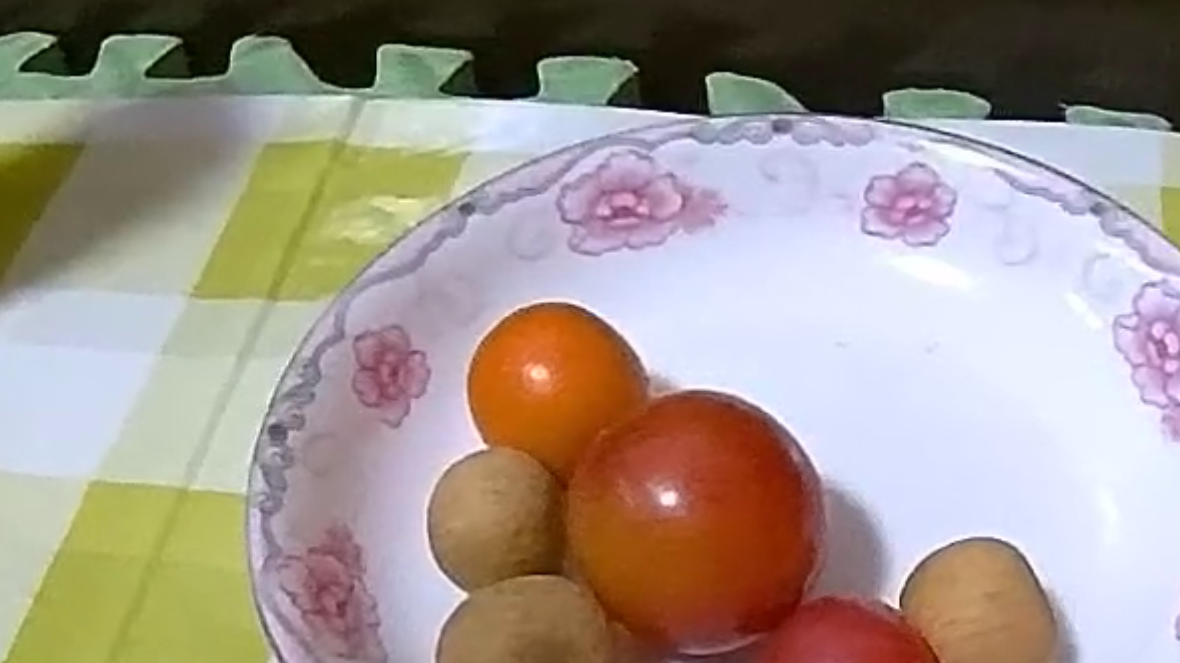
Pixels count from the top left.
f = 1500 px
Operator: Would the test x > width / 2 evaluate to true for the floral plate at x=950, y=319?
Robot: Yes
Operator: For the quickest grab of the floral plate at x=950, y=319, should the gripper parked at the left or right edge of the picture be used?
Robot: Right
